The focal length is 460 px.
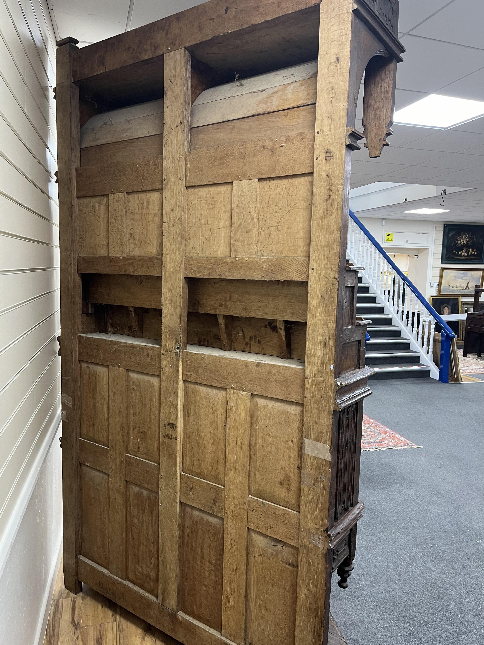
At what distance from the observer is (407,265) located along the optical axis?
13109 millimetres

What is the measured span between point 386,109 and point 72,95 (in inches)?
52.7

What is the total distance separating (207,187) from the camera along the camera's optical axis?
171cm

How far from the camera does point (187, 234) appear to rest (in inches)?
69.7

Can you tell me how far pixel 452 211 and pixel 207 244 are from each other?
10400 millimetres

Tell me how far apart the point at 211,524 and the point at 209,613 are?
362mm

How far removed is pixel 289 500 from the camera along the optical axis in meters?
1.59

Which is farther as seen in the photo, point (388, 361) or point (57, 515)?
point (388, 361)

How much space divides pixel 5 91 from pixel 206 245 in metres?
0.84

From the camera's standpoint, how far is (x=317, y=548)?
1.52 meters

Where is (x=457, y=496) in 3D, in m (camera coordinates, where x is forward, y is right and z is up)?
(3.42, 1.62, -1.31)

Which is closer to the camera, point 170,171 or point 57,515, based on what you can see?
point 170,171

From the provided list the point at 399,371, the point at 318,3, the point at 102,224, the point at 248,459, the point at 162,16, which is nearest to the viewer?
the point at 318,3

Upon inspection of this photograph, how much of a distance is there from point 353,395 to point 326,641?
0.83 meters

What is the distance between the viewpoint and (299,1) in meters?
1.44

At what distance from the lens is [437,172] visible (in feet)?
22.3

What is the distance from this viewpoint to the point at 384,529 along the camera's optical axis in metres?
2.96

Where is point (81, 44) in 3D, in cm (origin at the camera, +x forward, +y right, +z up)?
(281, -99, 172)

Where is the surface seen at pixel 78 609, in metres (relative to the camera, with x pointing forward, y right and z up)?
(2.16, -0.78, -1.36)

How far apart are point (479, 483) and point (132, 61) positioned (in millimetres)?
3777

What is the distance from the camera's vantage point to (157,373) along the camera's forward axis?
1889 millimetres

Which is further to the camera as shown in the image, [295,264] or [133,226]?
[133,226]

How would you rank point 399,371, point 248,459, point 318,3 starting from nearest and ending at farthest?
point 318,3 → point 248,459 → point 399,371
